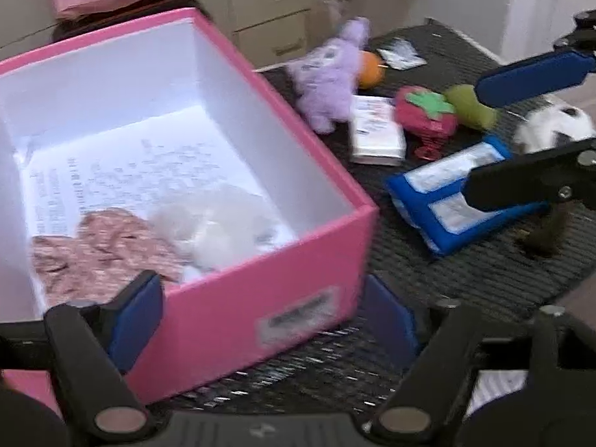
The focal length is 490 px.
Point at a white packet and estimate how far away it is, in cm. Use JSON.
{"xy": [377, 136], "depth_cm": 42.0}
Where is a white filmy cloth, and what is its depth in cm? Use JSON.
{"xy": [215, 230], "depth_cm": 32.4}
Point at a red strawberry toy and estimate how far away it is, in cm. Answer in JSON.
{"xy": [426, 110], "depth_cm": 41.8}
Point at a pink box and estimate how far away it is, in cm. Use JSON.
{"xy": [241, 299], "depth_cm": 23.4}
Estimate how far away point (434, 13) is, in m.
1.058
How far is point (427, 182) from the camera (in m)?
0.380
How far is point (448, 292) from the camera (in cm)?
31.9
